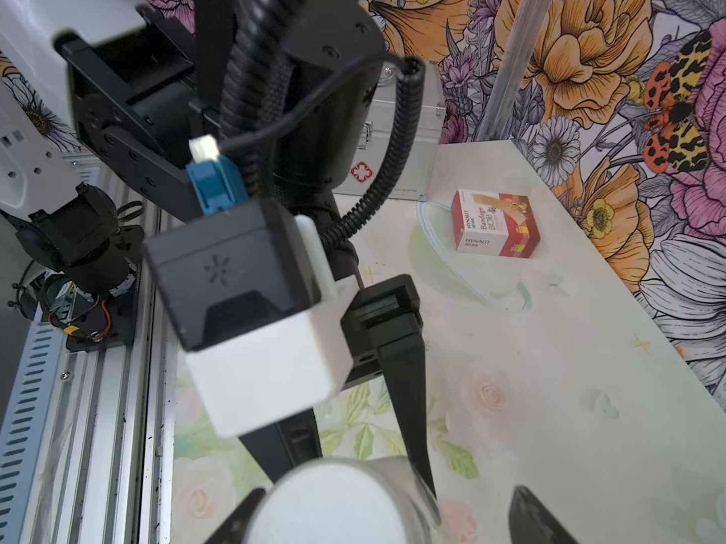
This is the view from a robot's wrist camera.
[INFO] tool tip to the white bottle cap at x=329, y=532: 28 mm
